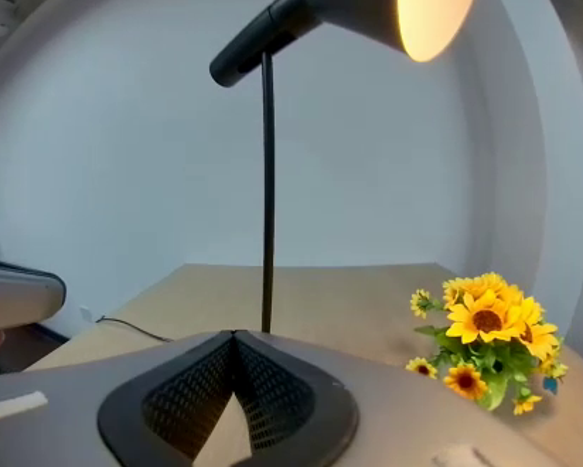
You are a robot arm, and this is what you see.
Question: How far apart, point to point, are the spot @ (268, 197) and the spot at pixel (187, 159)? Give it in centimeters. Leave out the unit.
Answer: 64.8

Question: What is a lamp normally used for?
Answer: A lamp is normally used to light up an area.

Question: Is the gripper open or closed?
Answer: The gripper looks closed, with its two dark textured fingers meeting at the tip.

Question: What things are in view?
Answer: A lit black lamp, a bunch of yellow flowers with green leaves, a dark cable, a tabletop, pale walls and part of the gripper are in view.

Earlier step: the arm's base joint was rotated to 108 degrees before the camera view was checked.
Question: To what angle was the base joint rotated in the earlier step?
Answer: 108 degrees

